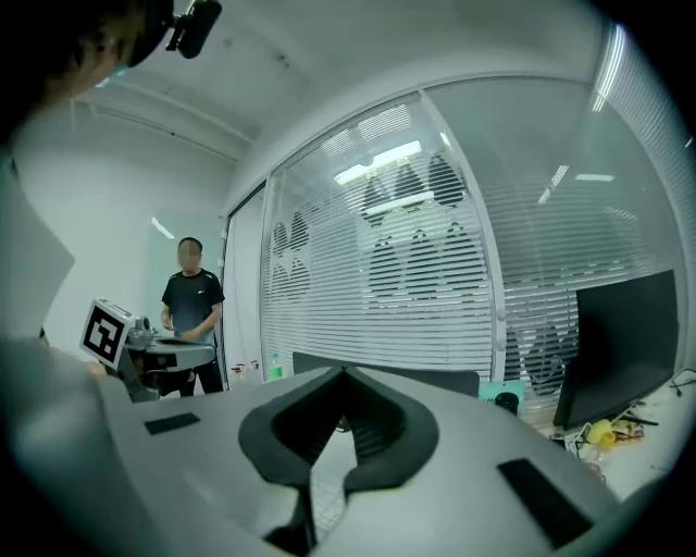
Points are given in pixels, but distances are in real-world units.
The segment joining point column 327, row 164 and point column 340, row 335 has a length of 95.3 centimeters.
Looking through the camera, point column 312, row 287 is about 83.7 centimeters away.
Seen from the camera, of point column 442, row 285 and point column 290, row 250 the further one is point column 290, row 250.
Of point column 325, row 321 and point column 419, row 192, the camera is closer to point column 419, row 192.
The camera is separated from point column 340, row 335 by 71.9 centimeters.
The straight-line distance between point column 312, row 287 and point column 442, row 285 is 59.9 centimeters.
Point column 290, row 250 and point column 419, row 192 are 75.3 centimeters apart.
